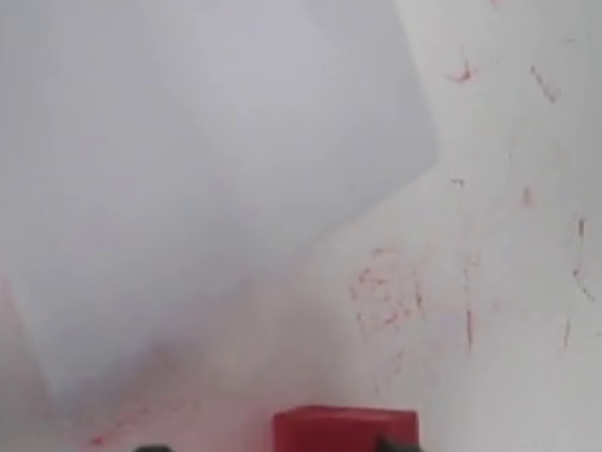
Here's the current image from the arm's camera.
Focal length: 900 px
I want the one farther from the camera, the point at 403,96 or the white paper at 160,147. It would be the point at 403,96.
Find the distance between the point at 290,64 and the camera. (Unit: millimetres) The depth is 168 mm.
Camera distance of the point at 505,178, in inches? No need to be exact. 8 in from the camera.
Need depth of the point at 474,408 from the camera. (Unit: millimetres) That's 200 mm.
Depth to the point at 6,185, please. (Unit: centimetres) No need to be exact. The camera is 13 cm from the point at 6,185.
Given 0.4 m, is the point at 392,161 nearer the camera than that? yes
